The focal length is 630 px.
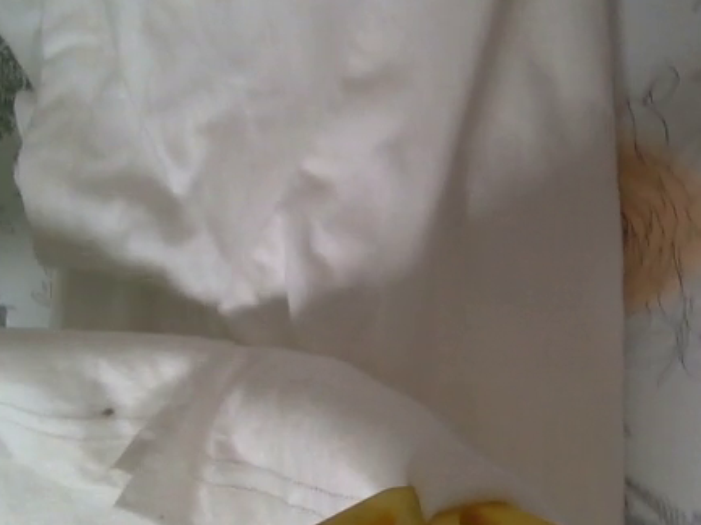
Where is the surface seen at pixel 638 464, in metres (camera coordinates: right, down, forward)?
(0.078, 0.055, 0.163)

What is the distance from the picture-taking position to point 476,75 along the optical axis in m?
0.169

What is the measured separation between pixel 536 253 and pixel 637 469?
6.5cm

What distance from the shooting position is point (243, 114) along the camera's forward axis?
20.1 cm

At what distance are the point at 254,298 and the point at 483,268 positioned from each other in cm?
7.0

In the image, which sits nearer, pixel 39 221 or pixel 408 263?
pixel 408 263

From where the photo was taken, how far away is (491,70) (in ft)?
0.557

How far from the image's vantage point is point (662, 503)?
160mm

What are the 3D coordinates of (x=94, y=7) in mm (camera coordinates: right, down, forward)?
(-84, -84, 219)

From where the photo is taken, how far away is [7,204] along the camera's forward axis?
28.2 centimetres

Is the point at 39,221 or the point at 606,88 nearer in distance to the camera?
the point at 606,88

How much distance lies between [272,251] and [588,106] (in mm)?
99

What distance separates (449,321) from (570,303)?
0.110 ft

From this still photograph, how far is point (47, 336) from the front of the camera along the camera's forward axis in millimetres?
181

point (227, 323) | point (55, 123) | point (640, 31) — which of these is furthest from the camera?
point (55, 123)

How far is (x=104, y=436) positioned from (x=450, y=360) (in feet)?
0.318

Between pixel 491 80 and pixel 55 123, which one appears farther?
pixel 55 123

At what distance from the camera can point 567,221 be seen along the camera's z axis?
16.6 centimetres

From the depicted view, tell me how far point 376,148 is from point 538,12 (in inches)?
2.24

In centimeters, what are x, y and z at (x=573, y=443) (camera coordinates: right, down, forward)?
(6.0, 4.9, 16.4)

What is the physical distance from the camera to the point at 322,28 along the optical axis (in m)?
0.190

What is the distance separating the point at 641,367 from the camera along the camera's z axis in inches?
6.38

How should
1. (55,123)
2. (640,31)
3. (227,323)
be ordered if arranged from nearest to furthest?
(640,31), (227,323), (55,123)
